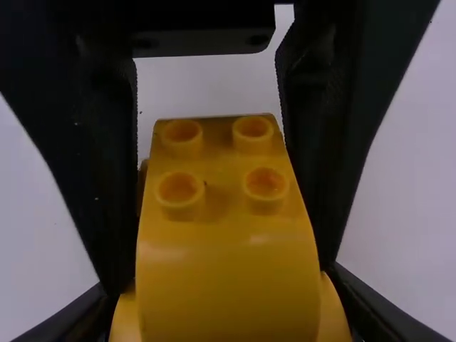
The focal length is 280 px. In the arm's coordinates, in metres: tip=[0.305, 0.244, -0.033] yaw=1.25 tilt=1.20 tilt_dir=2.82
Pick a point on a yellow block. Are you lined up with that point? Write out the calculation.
Yellow block: pixel (229, 272)
Where the gripper would land if it went straight down: (230, 276)
Offset right in the picture ≈ -0.001 m
Offset up in the picture ≈ -0.017 m
Picture right, in the arm's axes = (cos(yaw), sin(yaw)) = (cos(1.25), sin(1.25)) = (0.315, 0.949)
Picture up, in the arm's axes = (-sin(yaw), cos(yaw)) = (-0.949, 0.315)
Move = offset right × picture right + offset up × picture up = -0.001 × (0.315, 0.949) + (-0.017) × (-0.949, 0.315) = (0.016, -0.006) m
Target = tip + move = (0.305, 0.244) + (0.016, -0.006) = (0.321, 0.238) m
Length of the move = √(0.016² + (-0.006)²) = 0.017 m
Lined up (within 0.02 m)? 0.017 < 0.02, so yes
